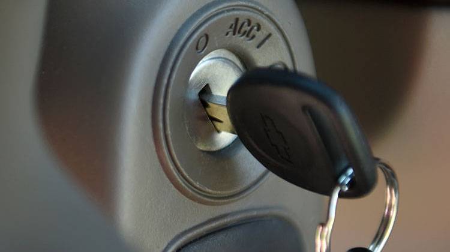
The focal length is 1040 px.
Q1. how long is the plastic key fob
Use mm.
A1. 44

Q2. Can you estimate how wide the plastic key fob actually is? Use mm.
A2. 26

Q3. Not the pixel distance, the real one: how far is the chevrolet bowtie logo at [276, 138] from the plastic key fob at [301, 131]? Use mm.
A3. 12

Q4. Determine the length of the chevrolet bowtie logo. Use mm.
A4. 15

Q5. Estimate the camera's range to the chevrolet bowtie logo. Use mm.
A5. 275

Q6. distance camera the plastic key fob
Use mm.
A6. 265

